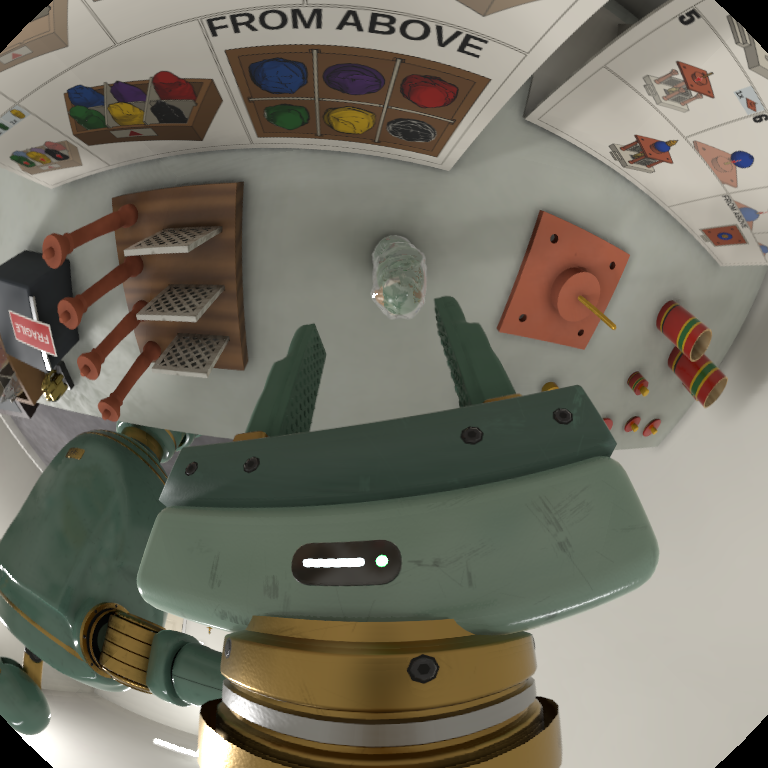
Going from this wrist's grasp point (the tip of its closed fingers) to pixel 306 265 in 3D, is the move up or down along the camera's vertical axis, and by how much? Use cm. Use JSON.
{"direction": "up", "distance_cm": 7.9}

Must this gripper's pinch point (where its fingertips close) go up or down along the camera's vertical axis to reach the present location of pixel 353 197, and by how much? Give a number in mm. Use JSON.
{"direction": "up", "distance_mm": 126}

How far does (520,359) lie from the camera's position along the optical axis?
0.344 metres

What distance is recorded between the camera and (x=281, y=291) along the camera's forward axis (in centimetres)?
26.9

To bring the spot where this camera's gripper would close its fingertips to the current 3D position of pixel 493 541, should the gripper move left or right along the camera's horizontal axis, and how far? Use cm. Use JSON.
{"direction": "right", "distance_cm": 2.1}

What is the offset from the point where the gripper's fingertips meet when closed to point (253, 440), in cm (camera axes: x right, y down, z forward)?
(-3.0, 4.3, -7.8)

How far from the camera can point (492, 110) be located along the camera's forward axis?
11.9cm

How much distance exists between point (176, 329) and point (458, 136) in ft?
1.002

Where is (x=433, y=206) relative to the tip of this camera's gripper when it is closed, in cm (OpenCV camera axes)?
(4.6, -12.3, 7.9)

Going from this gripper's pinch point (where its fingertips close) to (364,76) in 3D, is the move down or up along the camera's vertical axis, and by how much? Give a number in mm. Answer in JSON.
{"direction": "up", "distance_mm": 136}

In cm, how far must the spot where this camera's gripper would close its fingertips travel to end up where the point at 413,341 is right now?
17.2

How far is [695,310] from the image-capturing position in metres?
0.300

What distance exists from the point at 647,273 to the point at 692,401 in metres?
0.478

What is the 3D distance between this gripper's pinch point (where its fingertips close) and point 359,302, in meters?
0.145

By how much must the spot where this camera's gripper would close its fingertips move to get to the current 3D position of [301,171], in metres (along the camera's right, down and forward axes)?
(-0.064, -0.144, 0.050)

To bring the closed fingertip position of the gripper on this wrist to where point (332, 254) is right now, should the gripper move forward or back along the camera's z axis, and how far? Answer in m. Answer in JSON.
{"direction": "forward", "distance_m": 0.101}

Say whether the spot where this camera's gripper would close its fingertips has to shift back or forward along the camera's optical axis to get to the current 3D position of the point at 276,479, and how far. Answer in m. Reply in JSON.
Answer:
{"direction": "back", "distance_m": 0.089}

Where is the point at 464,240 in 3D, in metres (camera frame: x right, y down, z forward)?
(0.073, -0.130, 0.250)

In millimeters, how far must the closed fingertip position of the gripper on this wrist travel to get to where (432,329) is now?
171
